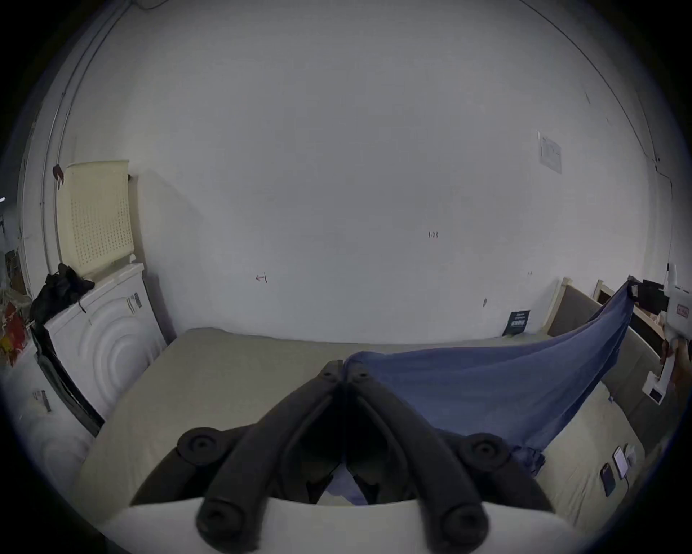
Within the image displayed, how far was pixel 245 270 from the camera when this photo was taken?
73.4cm

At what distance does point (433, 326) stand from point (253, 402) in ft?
2.51

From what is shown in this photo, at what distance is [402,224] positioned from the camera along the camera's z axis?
2.217 feet

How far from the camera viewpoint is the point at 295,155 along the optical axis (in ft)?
1.91

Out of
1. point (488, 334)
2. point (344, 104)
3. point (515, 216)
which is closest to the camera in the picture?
point (344, 104)

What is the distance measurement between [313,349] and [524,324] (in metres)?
1.15

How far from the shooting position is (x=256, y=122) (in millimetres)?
523

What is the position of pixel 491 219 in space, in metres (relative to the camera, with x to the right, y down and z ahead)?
(0.577, -0.235, 0.663)

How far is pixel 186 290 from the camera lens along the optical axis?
76.6 cm

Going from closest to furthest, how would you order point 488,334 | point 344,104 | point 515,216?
point 344,104 → point 515,216 → point 488,334

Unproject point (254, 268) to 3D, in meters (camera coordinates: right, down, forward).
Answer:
(-0.351, -0.037, 0.731)

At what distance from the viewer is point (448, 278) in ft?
2.48

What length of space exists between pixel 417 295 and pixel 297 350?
0.53 m

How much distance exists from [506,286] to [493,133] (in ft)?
2.22

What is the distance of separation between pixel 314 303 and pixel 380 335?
1.027 ft

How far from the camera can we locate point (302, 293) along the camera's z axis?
769 millimetres

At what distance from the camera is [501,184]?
0.61 metres

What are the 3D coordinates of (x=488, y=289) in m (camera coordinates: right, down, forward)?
(0.642, 0.054, 0.781)

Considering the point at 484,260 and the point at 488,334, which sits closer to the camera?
the point at 484,260

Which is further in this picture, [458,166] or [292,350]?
[292,350]

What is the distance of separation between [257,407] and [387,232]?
704mm

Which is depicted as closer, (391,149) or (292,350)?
(391,149)

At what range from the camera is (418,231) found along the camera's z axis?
2.245ft
